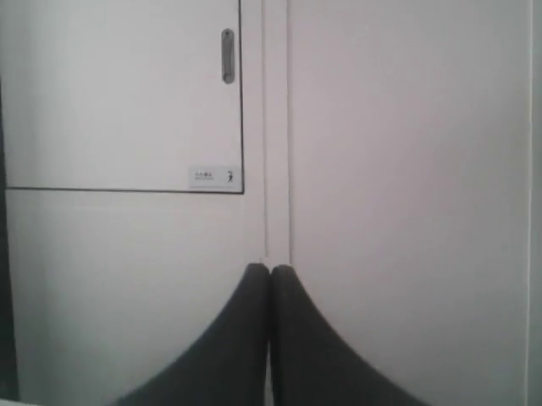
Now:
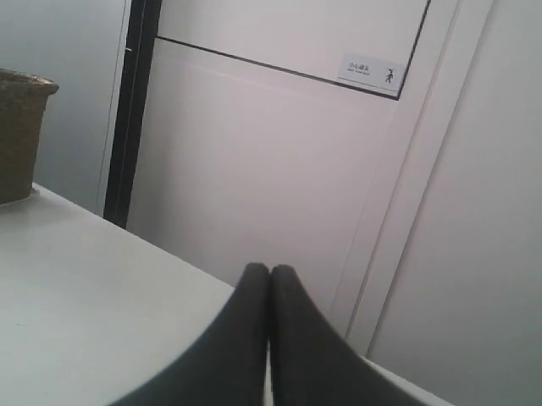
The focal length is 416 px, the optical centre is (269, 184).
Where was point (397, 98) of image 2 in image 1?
[242, 193]
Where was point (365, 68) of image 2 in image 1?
[209, 174]
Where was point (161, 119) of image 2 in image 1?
[28, 266]
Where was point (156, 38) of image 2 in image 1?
[6, 190]
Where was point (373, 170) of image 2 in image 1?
[242, 259]
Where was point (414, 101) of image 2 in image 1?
[256, 192]
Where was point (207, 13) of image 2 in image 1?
[52, 157]
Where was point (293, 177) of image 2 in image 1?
[174, 285]
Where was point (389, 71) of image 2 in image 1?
[229, 173]
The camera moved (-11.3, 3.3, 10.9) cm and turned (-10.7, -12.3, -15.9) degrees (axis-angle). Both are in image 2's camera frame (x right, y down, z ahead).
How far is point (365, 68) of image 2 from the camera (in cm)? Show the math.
Same point in image 1: (209, 174)
Lens distortion: small
Corrected for the turn = (209, 174) rotated by (10.7, 12.3, 15.9) degrees = (314, 92)
Parallax in x = 314 - 365 = -51 px
Pixels from centre = 314 - 269 = 45 px
Depth = (focal length · move right - pixels from centre · move ahead) / parallax = (416 · (-11.3) - 45 · 10.9) / (-51) = (-4700.8 - 490.5) / (-51) = -5191.3 / (-51) = 101.8 cm
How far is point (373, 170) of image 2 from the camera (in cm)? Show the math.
Same point in image 1: (242, 259)
Lens distortion: small
Corrected for the turn = (242, 259) rotated by (10.7, 12.3, 15.9) degrees = (322, 184)
Parallax in x = 322 - 373 = -51 px
Pixels from centre = 322 - 269 = 53 px
Depth = (focal length · move right - pixels from centre · move ahead) / parallax = (416 · (-11.3) - 53 · 10.9) / (-51) = (-4700.8 - 577.7) / (-51) = -5278.5 / (-51) = 103.5 cm
